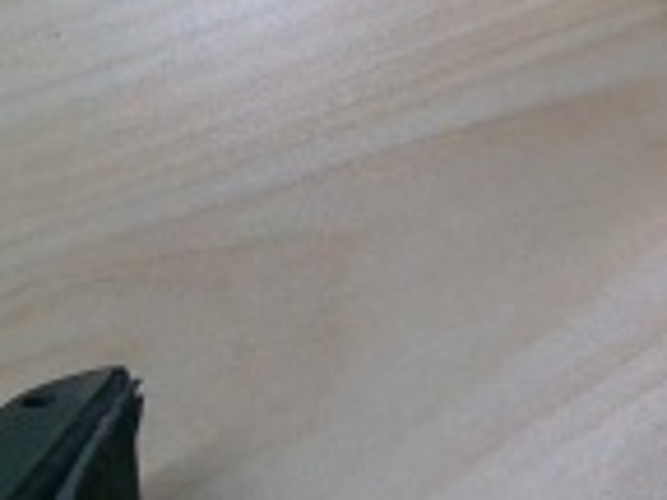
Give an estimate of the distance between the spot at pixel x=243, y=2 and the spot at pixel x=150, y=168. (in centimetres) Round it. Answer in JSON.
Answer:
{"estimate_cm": 3}
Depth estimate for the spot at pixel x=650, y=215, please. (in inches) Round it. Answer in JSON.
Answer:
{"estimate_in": 5}
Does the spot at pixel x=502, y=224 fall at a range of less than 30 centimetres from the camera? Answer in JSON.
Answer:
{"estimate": true}
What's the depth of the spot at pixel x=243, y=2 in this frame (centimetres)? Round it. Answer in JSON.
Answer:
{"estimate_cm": 15}
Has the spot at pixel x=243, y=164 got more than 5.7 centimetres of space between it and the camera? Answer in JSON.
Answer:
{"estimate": true}
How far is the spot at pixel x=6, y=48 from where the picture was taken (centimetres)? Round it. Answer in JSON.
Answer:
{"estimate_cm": 15}
